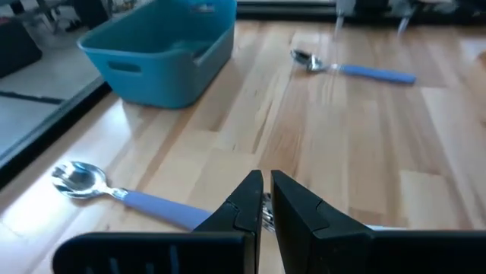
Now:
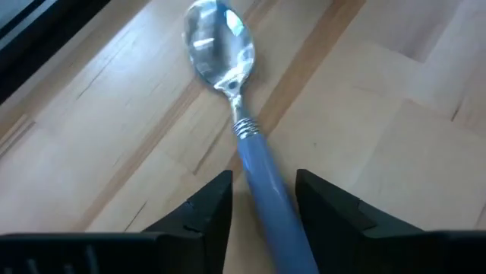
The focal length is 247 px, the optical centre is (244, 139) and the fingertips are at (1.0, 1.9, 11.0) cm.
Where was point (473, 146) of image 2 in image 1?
[242, 158]
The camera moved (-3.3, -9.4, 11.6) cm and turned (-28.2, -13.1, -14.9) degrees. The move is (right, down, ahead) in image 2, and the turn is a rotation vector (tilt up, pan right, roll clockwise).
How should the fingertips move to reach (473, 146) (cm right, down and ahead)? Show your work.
Same point in image 1: (242, 158)
Lens distortion: small
Without the rotation = (242, 158) rotated by (28.2, 13.1, 14.9) degrees = (314, 37)
Disparity in x = 314 - 473 = -159 px
Pixels from centre = 314 - 244 = 70 px
Depth = (focal length * move right - pixels from centre * move ahead) / disparity = (247 * (-3.3) - 70 * 11.6) / (-159) = (-815.1 - 812) / (-159) = -1627.1 / (-159) = 10.2 cm
Right of the camera = (x - centre x) * depth / focal length = (473 - 244) * 10.2 / 247 = 9.5 cm
Down from the camera = (y - centre y) * depth / focal length = (146 - 139) * 10.2 / 247 = 0.3 cm
From the fingertips = (right, down, depth) - fingertips = (9.5, 0.3, 10.2) - (1.0, 1.9, 11.0) = (8.5, -1.6, -0.8) cm
If I closed now, would that point be between the fingertips? no
